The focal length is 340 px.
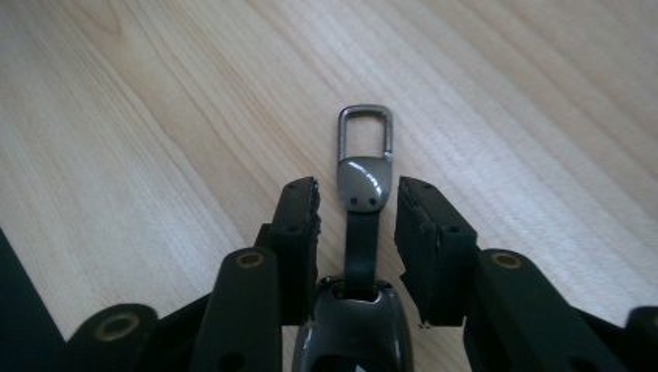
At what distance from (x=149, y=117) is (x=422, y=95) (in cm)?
11.9

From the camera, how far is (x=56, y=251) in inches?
5.86

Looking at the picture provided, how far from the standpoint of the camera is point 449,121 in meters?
0.132

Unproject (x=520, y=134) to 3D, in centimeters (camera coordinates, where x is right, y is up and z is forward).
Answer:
(7.3, 2.0, 12.8)

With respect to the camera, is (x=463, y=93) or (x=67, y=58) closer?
(x=463, y=93)

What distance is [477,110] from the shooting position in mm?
131

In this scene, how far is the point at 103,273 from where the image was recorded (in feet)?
0.473

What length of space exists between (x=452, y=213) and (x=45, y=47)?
20.2 centimetres

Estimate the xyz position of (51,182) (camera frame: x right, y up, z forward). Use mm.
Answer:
(-127, 2, 154)

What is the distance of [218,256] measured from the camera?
13.8 centimetres

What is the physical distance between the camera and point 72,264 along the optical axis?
0.147 meters

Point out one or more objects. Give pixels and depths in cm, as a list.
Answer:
- key fob (362, 256): 11.7 cm

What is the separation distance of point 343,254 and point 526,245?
0.221 feet

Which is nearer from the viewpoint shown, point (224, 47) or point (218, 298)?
point (218, 298)

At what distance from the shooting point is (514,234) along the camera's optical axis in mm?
123

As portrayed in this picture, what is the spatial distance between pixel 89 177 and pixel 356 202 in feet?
0.399

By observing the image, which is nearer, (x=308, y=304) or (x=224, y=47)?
(x=308, y=304)

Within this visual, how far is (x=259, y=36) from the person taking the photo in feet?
0.487
